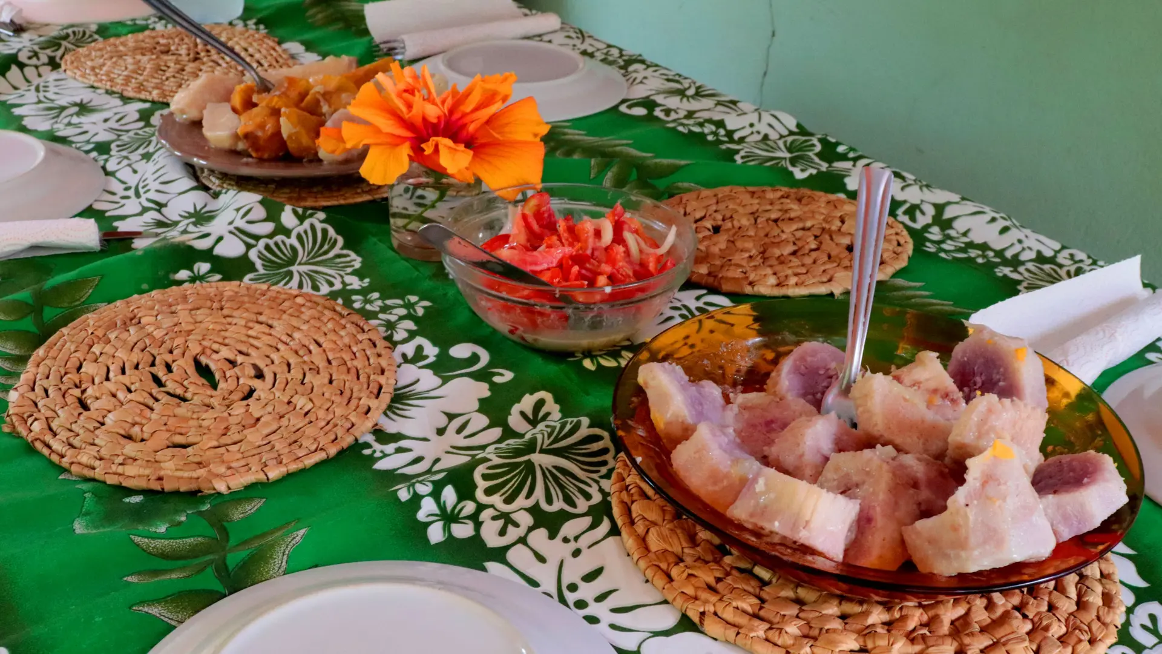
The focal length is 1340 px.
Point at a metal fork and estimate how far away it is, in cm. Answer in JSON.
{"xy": [861, 284], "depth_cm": 88.3}
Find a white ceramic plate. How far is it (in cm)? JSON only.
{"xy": [537, 75], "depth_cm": 148.6}
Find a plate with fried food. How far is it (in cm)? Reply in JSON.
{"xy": [269, 120], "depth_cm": 120.6}
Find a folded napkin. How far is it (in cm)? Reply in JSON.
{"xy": [469, 35], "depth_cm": 157.8}
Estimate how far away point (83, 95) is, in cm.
145.5
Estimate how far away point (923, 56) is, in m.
1.731
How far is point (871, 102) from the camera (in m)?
1.847
